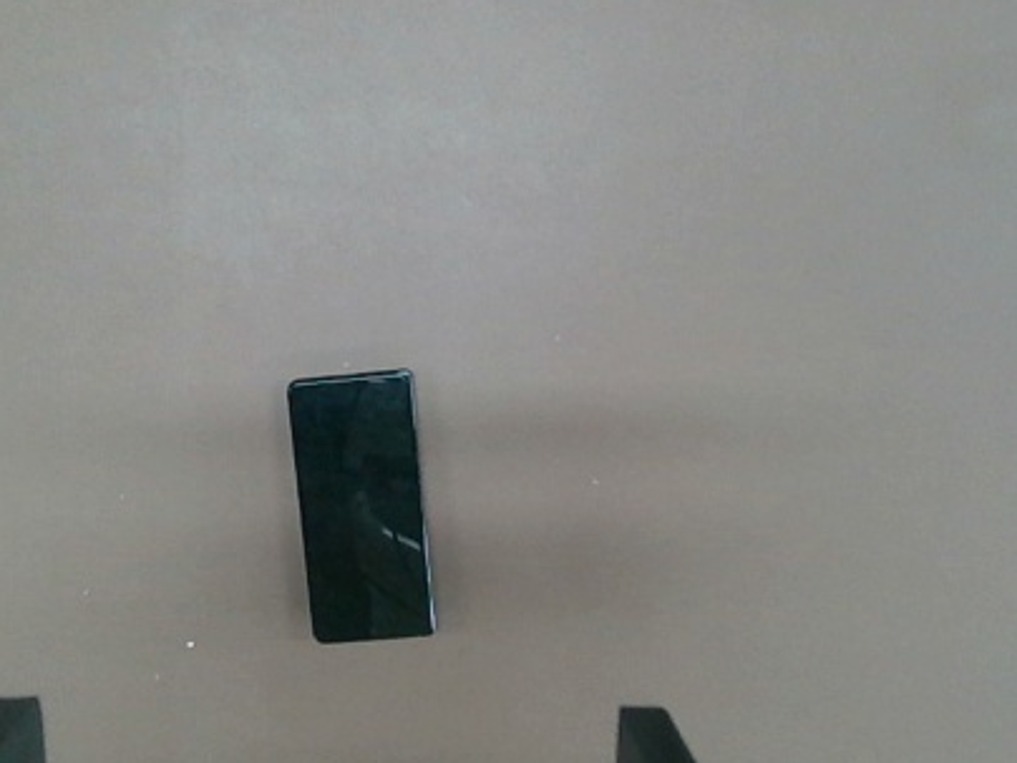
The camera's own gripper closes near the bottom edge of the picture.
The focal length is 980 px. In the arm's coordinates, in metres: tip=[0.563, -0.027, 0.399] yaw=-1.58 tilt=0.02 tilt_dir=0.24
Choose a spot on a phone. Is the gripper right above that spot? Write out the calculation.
Phone: pixel (356, 446)
Where the gripper would land: (382, 412)
Offset right in the image ≈ -0.016 m
Offset up in the image ≈ -0.019 m
Image right, in the arm's axes = (cos(yaw), sin(yaw)) = (cos(-1.58), sin(-1.58)) = (-0.009, -1.000)
Image up, in the arm's axes = (-sin(yaw), cos(yaw)) = (1.000, -0.009)
Move = offset right × image right + offset up × image up = -0.016 × (-0.009, -1.000) + (-0.019) × (1.000, -0.009) = (-0.019, 0.016) m
Target = tip + move = (0.563, -0.027) + (-0.019, 0.016) = (0.544, -0.011) m
Distance to move = √((-0.019)² + 0.016²) = 0.025 m
Lined up (within 0.02 m)? 0.025 ≥ 0.02, so no
